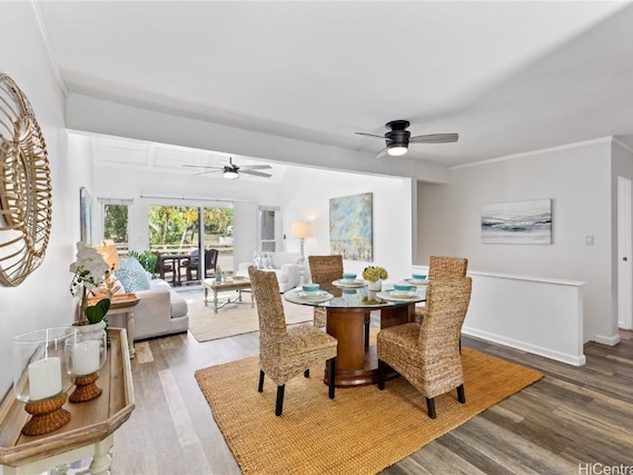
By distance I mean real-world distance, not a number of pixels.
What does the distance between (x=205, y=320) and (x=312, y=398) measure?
274 centimetres

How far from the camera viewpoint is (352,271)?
6233 mm

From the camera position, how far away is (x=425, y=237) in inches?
239

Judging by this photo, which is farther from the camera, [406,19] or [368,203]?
[368,203]

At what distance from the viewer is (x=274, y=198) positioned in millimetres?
8467

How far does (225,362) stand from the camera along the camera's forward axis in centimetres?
337

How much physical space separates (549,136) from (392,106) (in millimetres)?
2244

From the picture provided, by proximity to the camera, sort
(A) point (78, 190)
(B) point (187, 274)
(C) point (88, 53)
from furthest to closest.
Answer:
(B) point (187, 274), (A) point (78, 190), (C) point (88, 53)

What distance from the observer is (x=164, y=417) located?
2363mm

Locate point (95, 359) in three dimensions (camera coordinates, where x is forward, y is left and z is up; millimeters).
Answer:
(1198, 813, -449)

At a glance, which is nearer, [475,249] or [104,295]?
[104,295]

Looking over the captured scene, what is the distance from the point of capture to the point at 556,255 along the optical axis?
4.30 meters

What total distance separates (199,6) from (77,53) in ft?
3.38

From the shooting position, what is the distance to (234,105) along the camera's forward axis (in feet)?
9.31

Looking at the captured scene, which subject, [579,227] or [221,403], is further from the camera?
[579,227]

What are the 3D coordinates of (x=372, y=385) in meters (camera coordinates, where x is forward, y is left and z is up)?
(2.86, -0.48, -1.29)

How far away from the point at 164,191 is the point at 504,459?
7036mm

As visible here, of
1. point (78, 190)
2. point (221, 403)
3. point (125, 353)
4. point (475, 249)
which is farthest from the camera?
point (475, 249)

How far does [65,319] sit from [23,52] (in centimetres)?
183

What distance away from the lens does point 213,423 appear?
230 centimetres

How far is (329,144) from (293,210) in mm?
4053

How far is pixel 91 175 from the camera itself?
5.12 m

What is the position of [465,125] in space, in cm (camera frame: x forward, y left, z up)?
(338, -153, 115)
